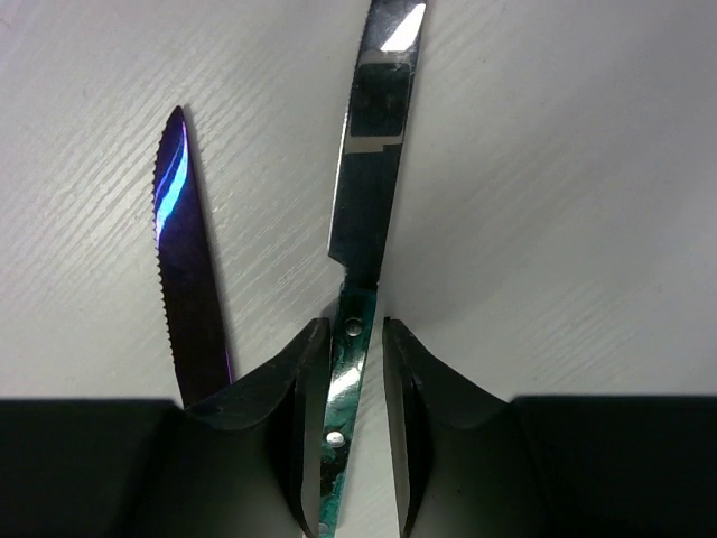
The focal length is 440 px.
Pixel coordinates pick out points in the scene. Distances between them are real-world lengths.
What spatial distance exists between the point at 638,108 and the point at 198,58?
0.124 metres

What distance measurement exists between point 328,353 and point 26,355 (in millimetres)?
110

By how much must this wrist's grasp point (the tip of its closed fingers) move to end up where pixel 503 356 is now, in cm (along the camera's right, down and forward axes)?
(5.1, 1.0, 0.3)

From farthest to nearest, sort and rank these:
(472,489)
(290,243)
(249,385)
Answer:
1. (290,243)
2. (249,385)
3. (472,489)

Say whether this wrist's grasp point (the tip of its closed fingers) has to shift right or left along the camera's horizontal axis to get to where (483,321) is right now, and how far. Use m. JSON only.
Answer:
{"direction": "right", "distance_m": 0.043}

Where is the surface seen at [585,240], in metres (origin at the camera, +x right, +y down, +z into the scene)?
(0.072, -0.008, 0.137)

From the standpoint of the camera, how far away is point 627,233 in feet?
0.445

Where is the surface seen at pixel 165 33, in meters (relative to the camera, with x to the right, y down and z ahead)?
(-0.052, -0.064, 0.119)

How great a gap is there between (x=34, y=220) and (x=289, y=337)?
9.0 cm

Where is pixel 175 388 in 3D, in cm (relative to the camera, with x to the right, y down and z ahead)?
(-6.5, 4.4, 16.0)

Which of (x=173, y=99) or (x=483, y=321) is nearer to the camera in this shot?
(x=173, y=99)

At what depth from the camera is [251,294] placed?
0.146 m

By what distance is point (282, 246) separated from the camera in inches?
5.49

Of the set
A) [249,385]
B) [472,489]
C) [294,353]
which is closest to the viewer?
[472,489]

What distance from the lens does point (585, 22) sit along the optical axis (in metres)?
0.116

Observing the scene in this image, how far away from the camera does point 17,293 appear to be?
0.148 metres

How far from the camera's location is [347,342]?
147 mm

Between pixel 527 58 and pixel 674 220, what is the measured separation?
2.68 inches

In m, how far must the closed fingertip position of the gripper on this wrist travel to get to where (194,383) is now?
0.062

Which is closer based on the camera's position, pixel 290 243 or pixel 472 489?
pixel 472 489

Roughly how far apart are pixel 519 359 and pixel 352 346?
58 mm

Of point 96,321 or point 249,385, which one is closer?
point 249,385

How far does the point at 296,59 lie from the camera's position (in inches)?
4.75

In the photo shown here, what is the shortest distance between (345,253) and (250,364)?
0.054m

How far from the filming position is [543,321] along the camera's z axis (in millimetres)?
147

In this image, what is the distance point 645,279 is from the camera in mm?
141

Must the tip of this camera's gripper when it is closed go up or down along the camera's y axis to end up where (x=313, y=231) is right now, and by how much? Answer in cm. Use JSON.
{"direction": "up", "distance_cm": 3.2}
